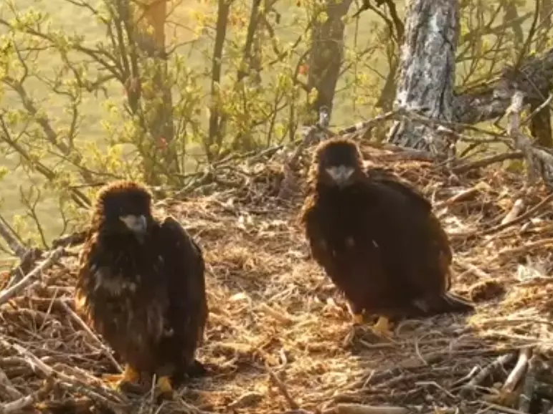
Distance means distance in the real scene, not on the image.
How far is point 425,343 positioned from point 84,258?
145cm

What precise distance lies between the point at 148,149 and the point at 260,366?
722 centimetres

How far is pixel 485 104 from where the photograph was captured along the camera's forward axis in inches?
321

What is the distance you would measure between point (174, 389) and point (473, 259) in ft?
6.39

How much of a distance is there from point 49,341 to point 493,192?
289 centimetres

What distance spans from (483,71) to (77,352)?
404 inches

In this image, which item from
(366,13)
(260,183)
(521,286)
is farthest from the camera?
(366,13)

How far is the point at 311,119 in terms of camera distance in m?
12.1

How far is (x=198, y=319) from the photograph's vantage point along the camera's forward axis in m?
4.43

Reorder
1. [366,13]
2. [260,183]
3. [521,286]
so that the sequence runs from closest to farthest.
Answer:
[521,286] < [260,183] < [366,13]

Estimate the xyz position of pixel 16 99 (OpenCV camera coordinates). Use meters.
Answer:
(-4.74, -1.95, 19.83)

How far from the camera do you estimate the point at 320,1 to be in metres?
12.4

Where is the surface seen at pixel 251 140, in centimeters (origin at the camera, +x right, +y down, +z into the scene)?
(-27, -70, 1161)

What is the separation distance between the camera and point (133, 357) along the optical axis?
437 centimetres

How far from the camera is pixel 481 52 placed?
11.9 metres

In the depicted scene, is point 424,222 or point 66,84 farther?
point 66,84

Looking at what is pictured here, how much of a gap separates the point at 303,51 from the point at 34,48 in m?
4.04

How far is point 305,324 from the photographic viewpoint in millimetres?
5115

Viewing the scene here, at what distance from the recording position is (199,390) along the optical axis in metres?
4.40

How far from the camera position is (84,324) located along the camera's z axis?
15.6 feet

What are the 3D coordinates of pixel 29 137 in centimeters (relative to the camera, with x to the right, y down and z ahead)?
(-283, -80, 1250)

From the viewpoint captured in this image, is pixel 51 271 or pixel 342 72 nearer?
pixel 51 271

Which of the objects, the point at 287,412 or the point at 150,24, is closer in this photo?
the point at 287,412
